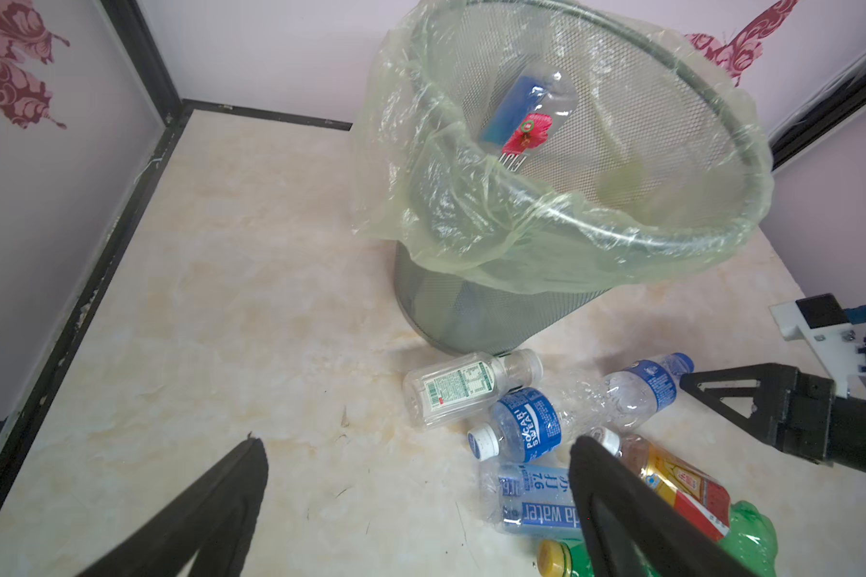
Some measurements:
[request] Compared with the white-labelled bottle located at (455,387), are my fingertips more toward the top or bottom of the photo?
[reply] bottom
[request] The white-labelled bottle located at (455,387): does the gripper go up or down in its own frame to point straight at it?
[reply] down
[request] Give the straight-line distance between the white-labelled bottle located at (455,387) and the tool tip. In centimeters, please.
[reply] 25.3
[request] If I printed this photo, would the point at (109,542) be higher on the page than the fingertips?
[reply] no
